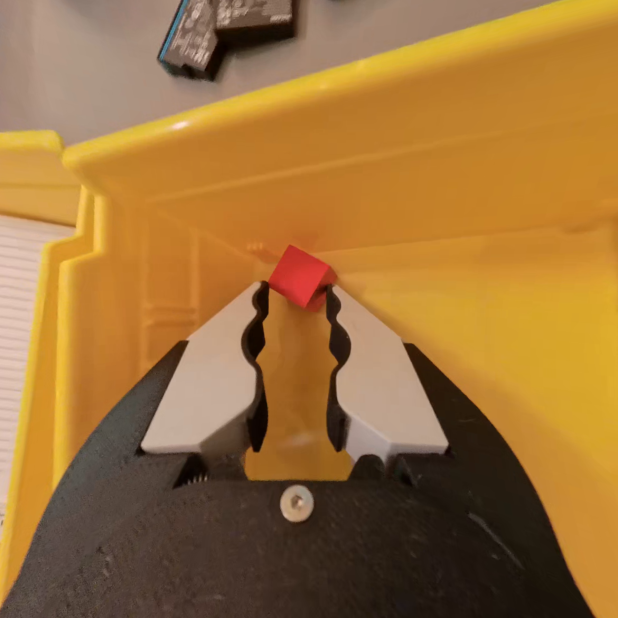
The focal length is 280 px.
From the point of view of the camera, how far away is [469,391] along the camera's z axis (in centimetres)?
14.4

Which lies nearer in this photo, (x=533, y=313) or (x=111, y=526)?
(x=111, y=526)

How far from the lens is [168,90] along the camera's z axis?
0.674 ft

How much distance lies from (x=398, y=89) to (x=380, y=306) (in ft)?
0.345

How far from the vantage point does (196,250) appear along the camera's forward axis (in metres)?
0.135

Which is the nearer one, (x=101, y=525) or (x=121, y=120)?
(x=101, y=525)

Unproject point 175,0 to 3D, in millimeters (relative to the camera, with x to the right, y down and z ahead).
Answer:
(-100, -229, 208)

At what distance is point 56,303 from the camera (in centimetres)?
8.9

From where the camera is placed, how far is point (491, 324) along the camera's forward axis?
0.468ft

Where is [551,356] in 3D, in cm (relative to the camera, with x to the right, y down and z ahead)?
(11.5, 2.3, 13.5)

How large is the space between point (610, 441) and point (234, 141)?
19.7 cm

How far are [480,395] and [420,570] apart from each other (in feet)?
0.400

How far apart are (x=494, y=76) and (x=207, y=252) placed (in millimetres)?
123

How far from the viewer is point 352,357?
0.290 feet

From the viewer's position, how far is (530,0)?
5.83 inches

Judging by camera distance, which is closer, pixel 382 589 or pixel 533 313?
pixel 382 589

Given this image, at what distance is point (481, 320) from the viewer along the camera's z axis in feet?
0.472

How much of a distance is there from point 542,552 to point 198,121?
119 millimetres

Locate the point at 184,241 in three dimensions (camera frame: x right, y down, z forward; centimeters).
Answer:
(-5.8, -3.1, 12.8)

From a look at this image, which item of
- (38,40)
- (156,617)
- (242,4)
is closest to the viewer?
(156,617)

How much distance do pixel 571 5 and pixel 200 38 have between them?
8.45 inches

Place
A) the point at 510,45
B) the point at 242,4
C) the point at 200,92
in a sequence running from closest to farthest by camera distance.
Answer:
1. the point at 510,45
2. the point at 242,4
3. the point at 200,92

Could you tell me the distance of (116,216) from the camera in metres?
0.098
